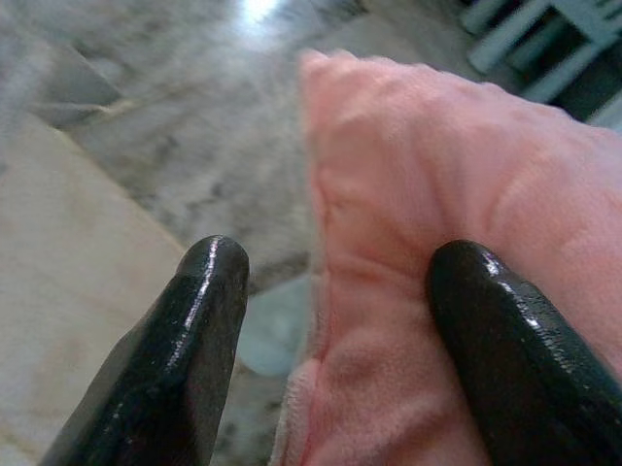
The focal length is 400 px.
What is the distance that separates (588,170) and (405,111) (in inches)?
2.02

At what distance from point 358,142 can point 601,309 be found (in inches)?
2.98

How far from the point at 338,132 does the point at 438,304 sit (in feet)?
0.223

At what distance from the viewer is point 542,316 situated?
0.066 metres

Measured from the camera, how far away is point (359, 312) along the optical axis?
4.00 inches

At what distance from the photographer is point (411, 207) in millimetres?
107

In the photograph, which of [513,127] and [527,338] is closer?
[527,338]

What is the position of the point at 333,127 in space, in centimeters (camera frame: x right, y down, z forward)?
(0.6, -3.7, 13.6)

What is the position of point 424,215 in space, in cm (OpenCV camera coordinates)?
(2.9, -0.5, 10.5)

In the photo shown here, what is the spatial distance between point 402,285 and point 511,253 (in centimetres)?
2.7

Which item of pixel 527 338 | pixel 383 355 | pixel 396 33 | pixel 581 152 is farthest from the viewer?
pixel 396 33

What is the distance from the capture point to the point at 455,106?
0.381 ft

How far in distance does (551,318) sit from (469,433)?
0.091ft

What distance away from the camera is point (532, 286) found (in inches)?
2.87

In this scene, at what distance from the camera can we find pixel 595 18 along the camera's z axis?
1.096 meters

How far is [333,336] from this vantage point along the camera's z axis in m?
0.099

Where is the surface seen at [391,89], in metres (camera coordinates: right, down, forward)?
(0.024, -0.047, 0.127)

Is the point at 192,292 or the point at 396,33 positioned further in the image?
the point at 396,33

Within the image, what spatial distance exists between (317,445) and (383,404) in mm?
16

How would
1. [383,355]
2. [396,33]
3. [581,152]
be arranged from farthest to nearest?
[396,33]
[581,152]
[383,355]

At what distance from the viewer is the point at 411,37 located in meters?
1.020

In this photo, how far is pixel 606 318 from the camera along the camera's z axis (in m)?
0.080

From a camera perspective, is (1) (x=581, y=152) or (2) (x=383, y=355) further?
(1) (x=581, y=152)
